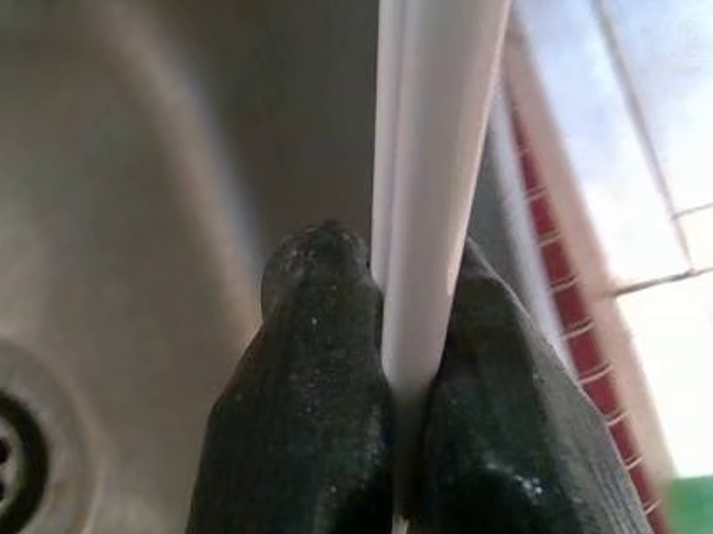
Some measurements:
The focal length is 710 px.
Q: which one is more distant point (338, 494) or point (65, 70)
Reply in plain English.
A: In this photo, of point (338, 494) and point (65, 70), the more distant one is point (65, 70).
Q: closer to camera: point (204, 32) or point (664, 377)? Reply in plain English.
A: Weighing point (204, 32) against point (664, 377) for camera distance, the nearer is point (204, 32).
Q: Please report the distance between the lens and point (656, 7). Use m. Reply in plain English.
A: The image puts point (656, 7) at a depth of 0.328m.
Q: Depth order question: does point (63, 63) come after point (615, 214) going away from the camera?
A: Nope
